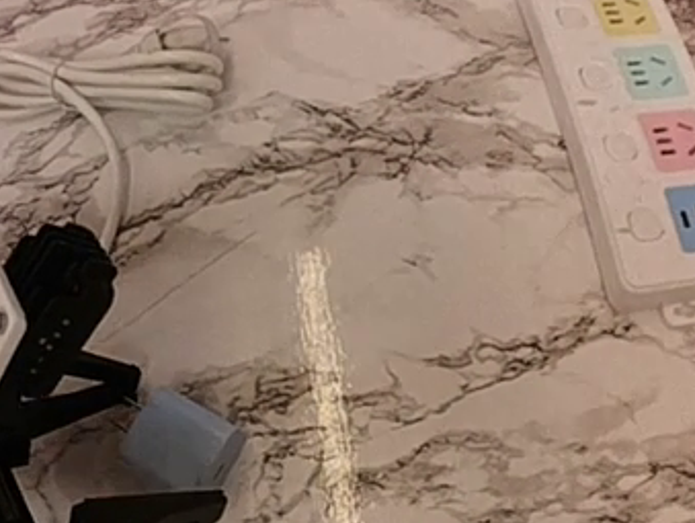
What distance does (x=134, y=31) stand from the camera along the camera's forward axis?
423 mm

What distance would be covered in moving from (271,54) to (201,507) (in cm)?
26.0

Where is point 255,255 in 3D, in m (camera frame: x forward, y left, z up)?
(0.351, 0.046, 0.003)

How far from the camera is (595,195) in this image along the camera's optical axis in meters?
0.319

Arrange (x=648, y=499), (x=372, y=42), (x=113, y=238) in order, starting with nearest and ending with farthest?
1. (x=648, y=499)
2. (x=113, y=238)
3. (x=372, y=42)

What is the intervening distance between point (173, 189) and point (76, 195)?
0.191 feet

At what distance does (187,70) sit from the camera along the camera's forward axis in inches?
14.30

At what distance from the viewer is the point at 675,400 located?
301mm

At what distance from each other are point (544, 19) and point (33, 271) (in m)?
0.287

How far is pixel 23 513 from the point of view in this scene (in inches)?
8.24

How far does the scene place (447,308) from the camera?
33.0 cm

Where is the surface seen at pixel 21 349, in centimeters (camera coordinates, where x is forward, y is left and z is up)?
(20.4, 10.2, -2.7)

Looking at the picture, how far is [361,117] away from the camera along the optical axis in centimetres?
37.7

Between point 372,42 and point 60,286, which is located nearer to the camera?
point 60,286

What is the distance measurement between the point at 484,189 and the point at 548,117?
0.058 meters

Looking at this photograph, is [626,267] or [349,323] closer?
[626,267]

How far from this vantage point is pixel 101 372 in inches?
12.08

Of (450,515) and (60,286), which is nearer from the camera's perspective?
(60,286)

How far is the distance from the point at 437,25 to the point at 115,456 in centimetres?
29.4

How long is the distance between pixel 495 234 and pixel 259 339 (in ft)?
0.409

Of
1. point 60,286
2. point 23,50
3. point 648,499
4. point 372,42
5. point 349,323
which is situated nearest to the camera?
point 60,286

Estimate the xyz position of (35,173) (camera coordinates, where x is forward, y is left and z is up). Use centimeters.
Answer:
(38.8, 18.2, 5.3)

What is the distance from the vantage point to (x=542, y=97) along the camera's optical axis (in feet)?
1.218
